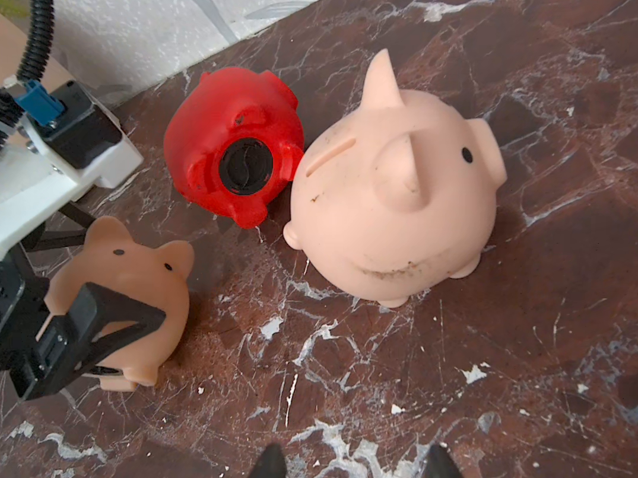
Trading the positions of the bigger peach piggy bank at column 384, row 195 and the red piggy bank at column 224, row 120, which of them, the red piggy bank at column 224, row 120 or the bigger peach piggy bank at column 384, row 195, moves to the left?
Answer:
the bigger peach piggy bank
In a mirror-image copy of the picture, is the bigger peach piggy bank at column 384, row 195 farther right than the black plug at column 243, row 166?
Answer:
no
